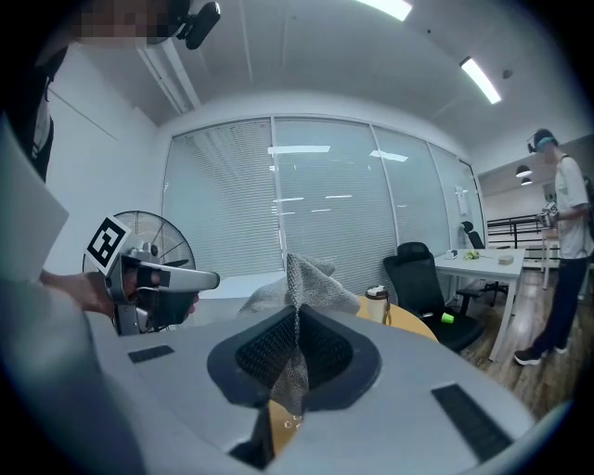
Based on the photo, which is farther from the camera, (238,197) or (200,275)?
(238,197)

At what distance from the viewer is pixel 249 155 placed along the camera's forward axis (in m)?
1.081

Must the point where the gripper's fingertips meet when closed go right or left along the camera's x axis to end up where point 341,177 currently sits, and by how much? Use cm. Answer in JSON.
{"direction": "right", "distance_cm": 39.3}

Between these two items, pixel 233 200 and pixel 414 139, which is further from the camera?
pixel 414 139

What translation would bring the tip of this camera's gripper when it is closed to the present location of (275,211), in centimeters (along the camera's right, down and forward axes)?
(-17.6, -24.9, 98.4)

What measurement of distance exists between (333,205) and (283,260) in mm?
618

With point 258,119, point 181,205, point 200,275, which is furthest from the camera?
point 258,119

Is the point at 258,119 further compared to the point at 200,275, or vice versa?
the point at 258,119

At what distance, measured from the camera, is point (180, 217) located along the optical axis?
0.970m

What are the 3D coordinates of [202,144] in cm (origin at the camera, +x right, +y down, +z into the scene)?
(-89.5, -86.9, 102.3)

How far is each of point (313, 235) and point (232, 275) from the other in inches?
28.13

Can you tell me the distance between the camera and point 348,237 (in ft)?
3.803

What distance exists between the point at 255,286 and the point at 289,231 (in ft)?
2.275

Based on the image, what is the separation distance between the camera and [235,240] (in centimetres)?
103.4

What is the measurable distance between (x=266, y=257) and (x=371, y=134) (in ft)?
5.610

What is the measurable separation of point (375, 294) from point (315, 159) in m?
1.161

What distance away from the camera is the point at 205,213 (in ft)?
3.303

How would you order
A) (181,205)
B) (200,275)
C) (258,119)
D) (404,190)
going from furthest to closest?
(404,190)
(258,119)
(181,205)
(200,275)

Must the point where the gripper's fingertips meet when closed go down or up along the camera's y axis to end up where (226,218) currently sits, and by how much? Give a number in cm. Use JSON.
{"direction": "up", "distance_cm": 19.7}

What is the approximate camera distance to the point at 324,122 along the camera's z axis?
119.3 centimetres

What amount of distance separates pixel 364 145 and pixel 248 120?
47.19 inches

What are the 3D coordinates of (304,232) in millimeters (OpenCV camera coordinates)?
(53, -35, 1116)

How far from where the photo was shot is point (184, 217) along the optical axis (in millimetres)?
976

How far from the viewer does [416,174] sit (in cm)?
131.5

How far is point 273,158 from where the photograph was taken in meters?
1.109

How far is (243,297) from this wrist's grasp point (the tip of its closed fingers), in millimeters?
300

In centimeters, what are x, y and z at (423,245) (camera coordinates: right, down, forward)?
(113.7, 7.9, 102.0)
